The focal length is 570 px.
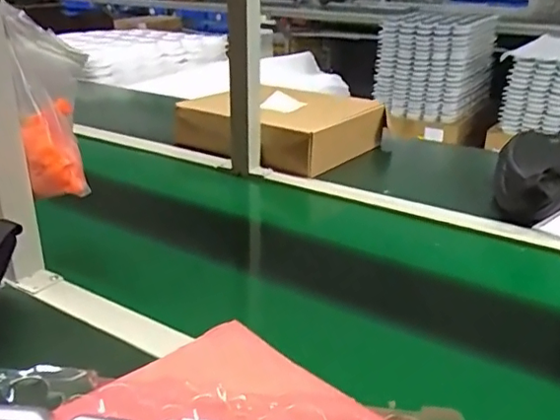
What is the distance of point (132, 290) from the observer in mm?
903

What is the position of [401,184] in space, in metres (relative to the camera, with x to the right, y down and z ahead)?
(0.253, -0.052, 1.184)

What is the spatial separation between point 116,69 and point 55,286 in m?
1.334

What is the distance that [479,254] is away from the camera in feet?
2.598

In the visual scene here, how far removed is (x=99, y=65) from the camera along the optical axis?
175.2 centimetres

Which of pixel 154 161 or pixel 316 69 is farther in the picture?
pixel 316 69

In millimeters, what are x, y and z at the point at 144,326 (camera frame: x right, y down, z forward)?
(-136, 117, 573)

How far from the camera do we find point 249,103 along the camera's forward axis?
93.8cm

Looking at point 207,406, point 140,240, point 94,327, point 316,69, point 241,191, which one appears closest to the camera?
point 207,406

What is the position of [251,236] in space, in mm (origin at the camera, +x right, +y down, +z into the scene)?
(-46, 42, 924)

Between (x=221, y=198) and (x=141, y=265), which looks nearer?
(x=141, y=265)

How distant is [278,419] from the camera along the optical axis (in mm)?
406

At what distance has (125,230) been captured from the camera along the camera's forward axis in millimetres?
863

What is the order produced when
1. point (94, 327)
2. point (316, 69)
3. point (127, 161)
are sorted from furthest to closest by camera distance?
1. point (316, 69)
2. point (127, 161)
3. point (94, 327)

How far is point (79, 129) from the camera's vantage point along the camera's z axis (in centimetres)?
118.0

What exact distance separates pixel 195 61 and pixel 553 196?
60.07 inches

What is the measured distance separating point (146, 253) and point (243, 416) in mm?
518

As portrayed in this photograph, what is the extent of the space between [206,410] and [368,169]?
32.19 inches

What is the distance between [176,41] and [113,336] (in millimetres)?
1686

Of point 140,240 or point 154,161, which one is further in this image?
point 154,161

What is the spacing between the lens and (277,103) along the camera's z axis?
1.096m

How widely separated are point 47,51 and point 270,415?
499 millimetres

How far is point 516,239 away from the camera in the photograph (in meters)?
0.776
